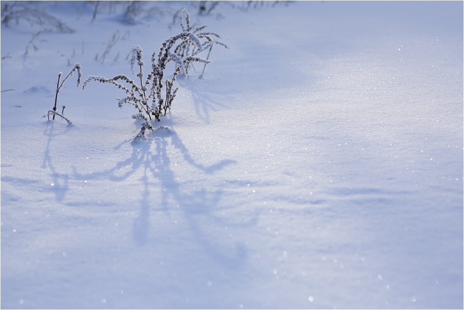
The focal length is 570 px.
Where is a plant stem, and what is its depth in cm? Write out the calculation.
Position in the image: (144, 95)
Opposite edges: (138, 65), (150, 120)
Span in pixels = √((150 − 138)² + (120 − 65)²) = 56 px
Actual span ≈ 10.0 cm
Depth = focal length × actual span / span in pixels = 570 × 10.0 / 56 = 101.8 cm
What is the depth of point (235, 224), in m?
0.748
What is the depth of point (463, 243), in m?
0.706
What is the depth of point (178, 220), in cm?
75.7
